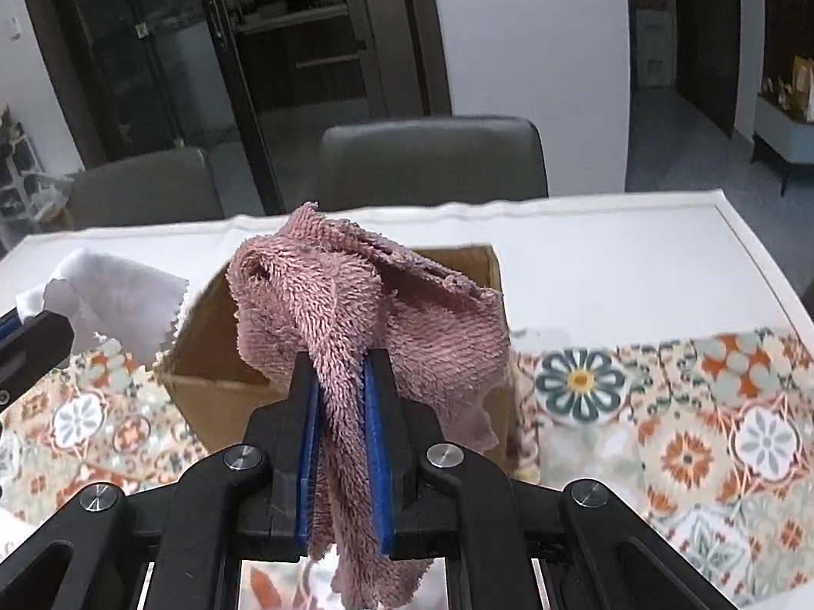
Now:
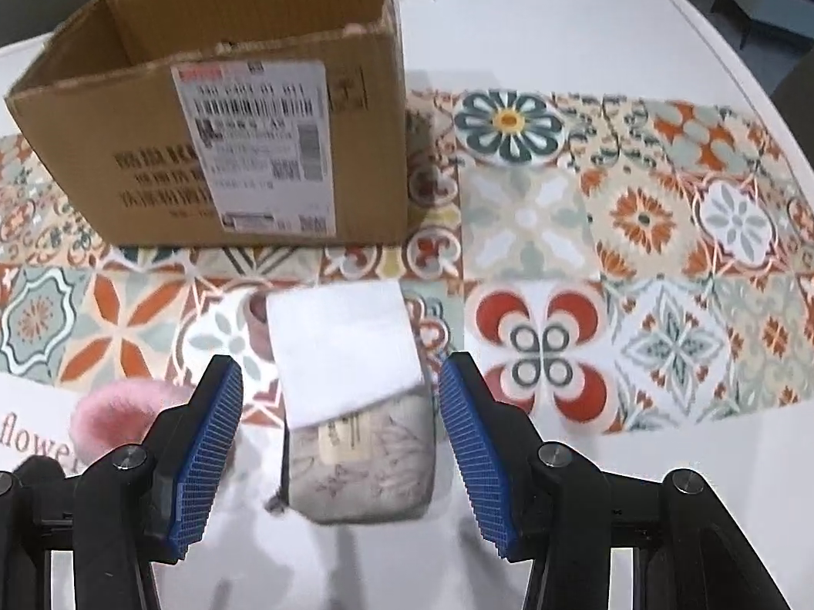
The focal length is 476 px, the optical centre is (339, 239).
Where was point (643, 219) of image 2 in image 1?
[686, 459]
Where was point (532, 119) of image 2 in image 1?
[599, 376]
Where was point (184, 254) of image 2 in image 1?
hidden
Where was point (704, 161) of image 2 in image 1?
[742, 392]
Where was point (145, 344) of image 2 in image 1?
[274, 573]
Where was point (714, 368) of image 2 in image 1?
[736, 572]
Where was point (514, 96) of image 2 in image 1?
[585, 354]
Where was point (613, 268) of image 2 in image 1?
[659, 506]
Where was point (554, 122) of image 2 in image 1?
[618, 377]
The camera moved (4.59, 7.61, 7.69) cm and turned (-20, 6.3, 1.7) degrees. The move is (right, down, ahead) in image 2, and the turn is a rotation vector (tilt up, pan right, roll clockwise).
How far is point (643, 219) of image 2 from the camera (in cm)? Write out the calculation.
In image 1: (686, 459)
Lens distortion: too large to triangulate
Depth by eye ≈ 28.6 cm
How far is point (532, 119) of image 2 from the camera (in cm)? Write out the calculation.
In image 1: (599, 376)
Lens distortion: too large to triangulate
Depth by eye ≈ 35.7 cm
